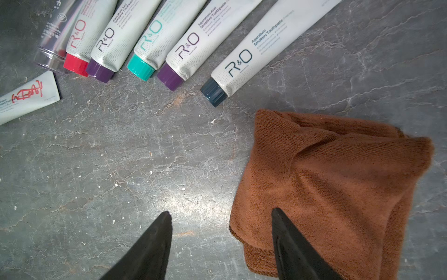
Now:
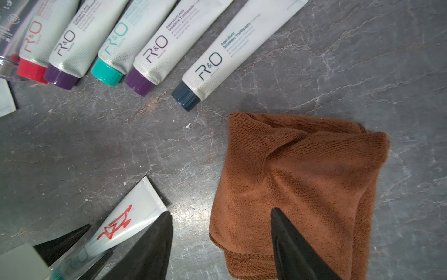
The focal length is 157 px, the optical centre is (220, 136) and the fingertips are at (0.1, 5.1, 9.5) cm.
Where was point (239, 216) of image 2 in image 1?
[262, 212]
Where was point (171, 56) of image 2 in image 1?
[201, 52]
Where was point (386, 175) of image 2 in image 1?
[424, 184]
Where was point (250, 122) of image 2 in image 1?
[278, 120]
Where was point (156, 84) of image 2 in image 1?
[185, 79]
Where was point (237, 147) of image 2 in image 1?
[265, 144]
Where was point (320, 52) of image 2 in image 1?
[355, 51]
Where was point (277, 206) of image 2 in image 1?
[301, 206]
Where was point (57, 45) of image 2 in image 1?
[98, 41]
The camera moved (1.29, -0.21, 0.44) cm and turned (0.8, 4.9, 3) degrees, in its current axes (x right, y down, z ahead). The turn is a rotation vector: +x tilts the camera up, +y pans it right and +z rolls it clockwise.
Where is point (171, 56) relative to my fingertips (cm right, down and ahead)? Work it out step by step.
Same point in image 1: (201, 52)
Lens distortion: small
Without the rotation = (201, 52) rotated by (-0.8, -4.9, -3) degrees = (183, 55)
Disparity in x = 183 - 171 = 12 px
Pixels from centre = 183 - 220 = -37 px
Depth = (focal length * move right - pixels from centre * move ahead) / disparity = (157 * 1.29 - (-37) * 0.44) / 12 = (202.53 - (-16.28)) / 12 = 218.81 / 12 = 18.2 cm
Right of the camera ~ -5.7 cm
Down from the camera ~ -8.7 cm
Offset = (right, down, depth) - fingertips = (-5.7, -8.7, 18.2) - (0.1, 5.1, 9.5) = (-5.8, -13.8, 8.7) cm
Between the fingers? no
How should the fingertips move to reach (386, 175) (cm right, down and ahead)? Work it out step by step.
Same point in image 1: (424, 184)
Lens distortion: small
Without the rotation = (424, 184) rotated by (-0.8, -4.9, -3) degrees = (394, 172)
Disparity in x = 394 - 386 = 8 px, too small to triangulate
Depth ~ 16.7 cm
Right of the camera ~ 17.8 cm
Down from the camera ~ 3.8 cm
Offset = (right, down, depth) - fingertips = (17.8, 3.8, 16.7) - (0.1, 5.1, 9.5) = (17.7, -1.3, 7.2) cm
Between the fingers? no
